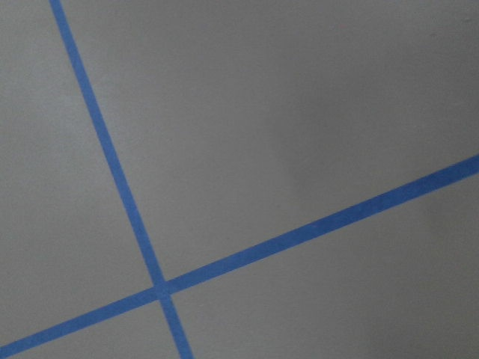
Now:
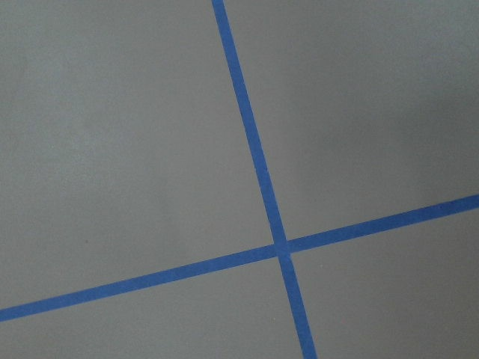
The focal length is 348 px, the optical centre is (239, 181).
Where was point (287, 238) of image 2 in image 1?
[166, 279]
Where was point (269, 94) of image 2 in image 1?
[128, 124]
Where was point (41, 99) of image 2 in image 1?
out of view
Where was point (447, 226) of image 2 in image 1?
[328, 244]
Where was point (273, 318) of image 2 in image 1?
out of view
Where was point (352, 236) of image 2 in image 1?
[229, 269]
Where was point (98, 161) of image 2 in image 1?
out of view
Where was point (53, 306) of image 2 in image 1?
out of view
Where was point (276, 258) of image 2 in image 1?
[157, 301]
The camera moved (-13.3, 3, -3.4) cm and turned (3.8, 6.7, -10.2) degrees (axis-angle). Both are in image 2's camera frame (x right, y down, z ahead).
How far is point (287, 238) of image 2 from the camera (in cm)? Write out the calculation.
In image 1: (166, 279)
Lens distortion: small
Without the rotation = (166, 279) rotated by (-3.8, -6.7, 10.2) degrees = (101, 289)
Parallax in x = 101 − 287 = -186 px
Pixels from centre = 101 − 239 = -138 px
Depth = (focal length × move right − pixels from centre × move ahead) / parallax = (348 × (-13.3) − (-138) × (-3.4)) / (-186) = (-4628.4 − 469.2) / (-186) = -5097.6 / (-186) = 27.4 cm
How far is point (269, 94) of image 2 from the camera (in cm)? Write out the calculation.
In image 1: (128, 124)
Lens distortion: small
Without the rotation = (128, 124) rotated by (-3.8, -6.7, 10.2) degrees = (93, 122)
Parallax in x = 93 − 269 = -176 px
Pixels from centre = 93 − 239 = -146 px
Depth = (focal length × move right − pixels from centre × move ahead) / parallax = (348 × (-13.3) − (-146) × (-3.4)) / (-176) = (-4628.4 − 496.4) / (-176) = -5124.8 / (-176) = 29.1 cm
